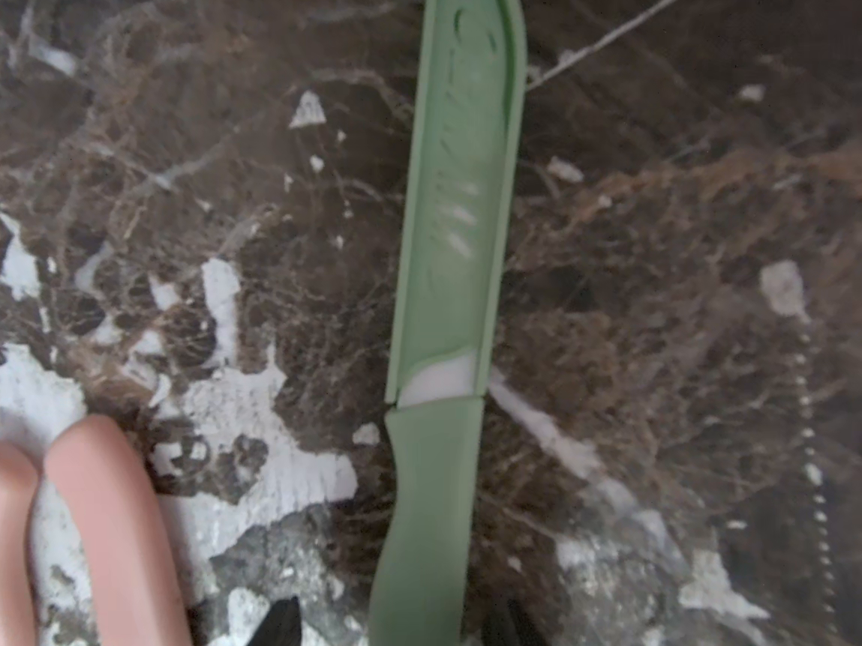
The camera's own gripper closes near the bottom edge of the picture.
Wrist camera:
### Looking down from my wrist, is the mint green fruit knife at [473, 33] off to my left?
no

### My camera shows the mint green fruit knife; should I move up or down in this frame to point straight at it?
In the camera picture, the jaws need to travel toward the mint green fruit knife by going up.

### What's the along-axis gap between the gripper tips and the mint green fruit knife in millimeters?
The gripper's remaining advance to be level with the mint green fruit knife is 42 millimeters.

